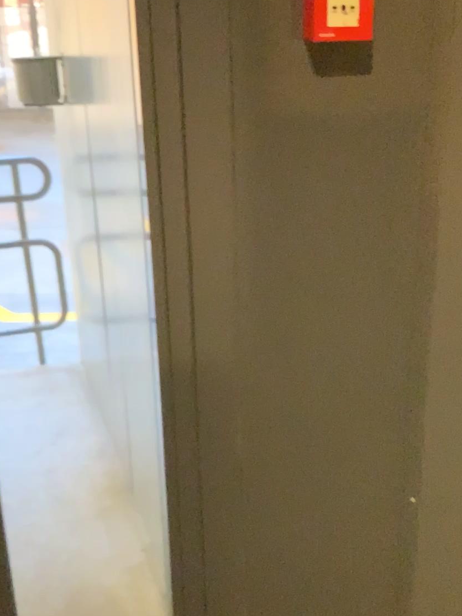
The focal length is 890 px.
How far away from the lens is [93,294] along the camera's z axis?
3708mm

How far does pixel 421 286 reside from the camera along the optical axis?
1480mm

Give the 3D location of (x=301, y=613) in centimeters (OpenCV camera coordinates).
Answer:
(13, 57, 162)

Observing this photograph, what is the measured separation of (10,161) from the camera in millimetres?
3552

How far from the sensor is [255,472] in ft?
4.91

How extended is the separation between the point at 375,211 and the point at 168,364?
0.41 metres

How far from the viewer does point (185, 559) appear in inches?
59.5

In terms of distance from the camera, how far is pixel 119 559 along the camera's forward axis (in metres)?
2.57

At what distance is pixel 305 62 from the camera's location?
1293 millimetres

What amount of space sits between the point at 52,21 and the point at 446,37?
2.35 meters

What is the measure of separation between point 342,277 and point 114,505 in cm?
166

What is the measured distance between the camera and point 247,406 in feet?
4.76

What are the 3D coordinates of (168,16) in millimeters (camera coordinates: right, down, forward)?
(-82, -388, 1228)

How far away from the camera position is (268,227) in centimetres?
136

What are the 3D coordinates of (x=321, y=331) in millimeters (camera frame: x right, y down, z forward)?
(148, 38, 1440)

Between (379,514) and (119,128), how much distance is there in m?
2.37
